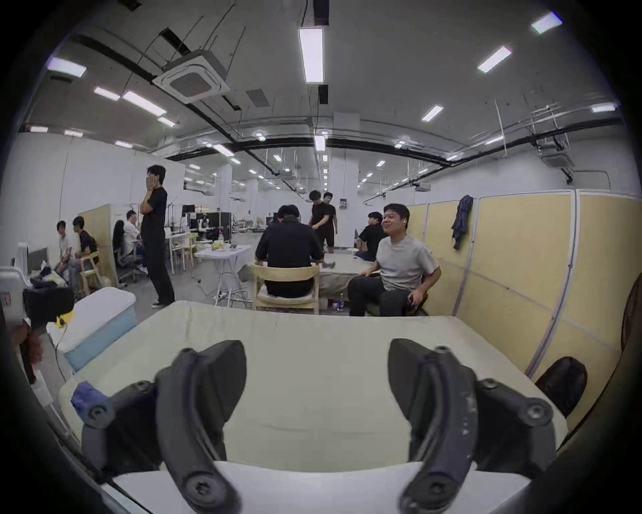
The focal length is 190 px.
<question>Give me the depth of the spot at (337, 187). In m, please. Number only.</question>
<answer>6.35</answer>
<question>Work out which of the spot at (283, 316) and the spot at (459, 250) is closer to the camera.</question>
<answer>spot at (283, 316)</answer>
<question>From where the camera is, is the spot at (256, 271) the more distant one compared to the spot at (334, 287)? Reply YES or NO.</question>
<answer>NO.</answer>
<question>i need the depth for the spot at (226, 103)
In m, please. Number only.</question>
<answer>4.69</answer>
<question>Determine whether the spot at (442, 248) is located at a distance greater than 0.8 meters from the camera. Reply YES or NO.</question>
<answer>YES.</answer>
<question>Distance between the spot at (226, 103) and the spot at (442, 248) please
In m, please. Number only.</question>
<answer>7.67</answer>
